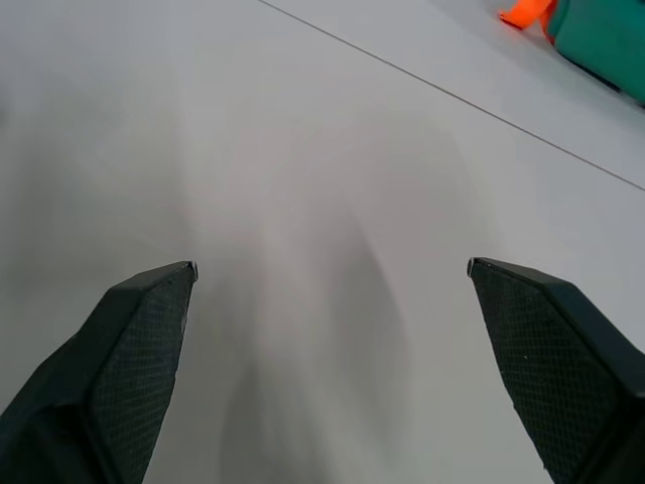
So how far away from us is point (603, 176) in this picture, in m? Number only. 0.265
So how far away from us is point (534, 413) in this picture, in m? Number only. 0.073
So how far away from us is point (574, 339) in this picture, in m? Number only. 0.063
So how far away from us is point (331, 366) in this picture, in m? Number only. 0.124
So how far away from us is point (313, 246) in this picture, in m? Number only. 0.146
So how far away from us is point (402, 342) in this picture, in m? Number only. 0.135
